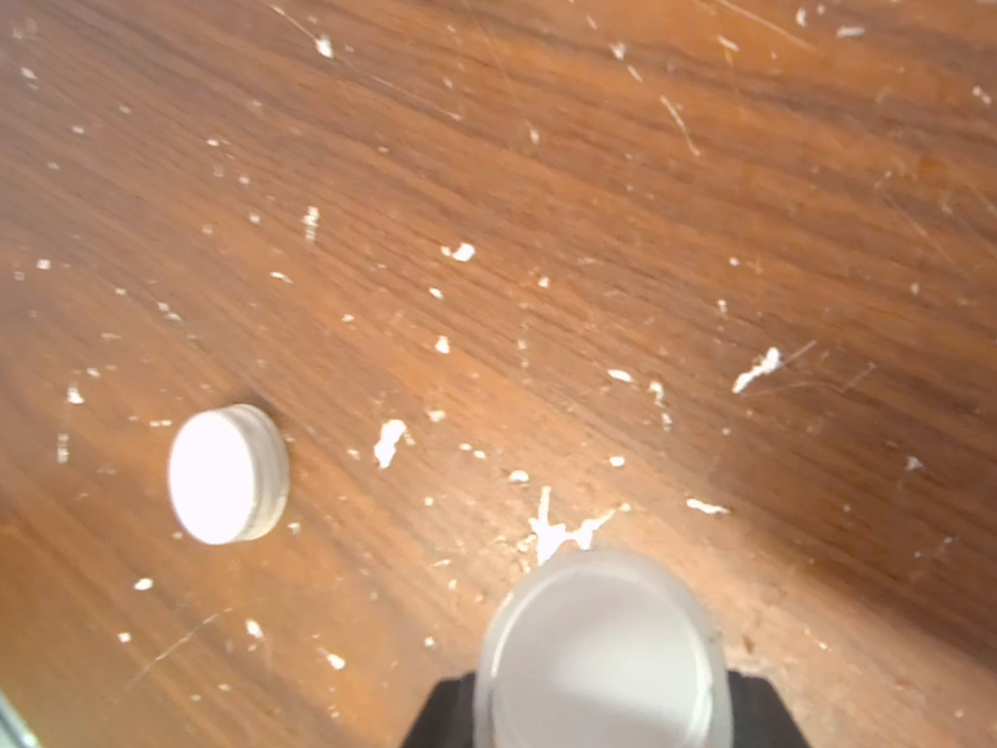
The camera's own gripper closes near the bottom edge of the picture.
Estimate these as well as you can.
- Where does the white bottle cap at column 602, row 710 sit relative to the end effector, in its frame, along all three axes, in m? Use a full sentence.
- To touch the white bottle cap at column 602, row 710, the robot must shift its gripper 0.003 m right, 0.010 m up and 0.006 m back.
